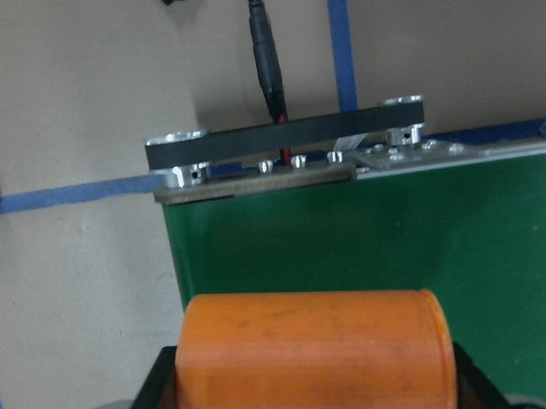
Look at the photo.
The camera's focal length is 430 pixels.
Which is closer: the spot at column 90, row 248, the spot at column 497, row 338?
Answer:
spot at column 497, row 338
camera to the spot at column 218, row 204 distance pls
[cm] Leave out the unit.
Answer:
17.1
How far does the spot at column 0, row 365 lie from the point of view of this shot? [cm] Leave out the unit.
Answer:
26.4
How far into the scene is the spot at column 364, row 117, counting from the camera? [cm] Leave out the unit.
Answer:
18.8
What's the 3D distance the spot at column 218, row 204 to the spot at column 128, row 401? [cm] Leave out the unit.
Answer:
17.3
What is the depth value of the spot at column 128, row 401? [cm] Leave out the unit.
Answer:
27.2
Can you tell how far the spot at column 131, row 56 is from the camera? [cm] Leave out the unit.
Answer:
22.6
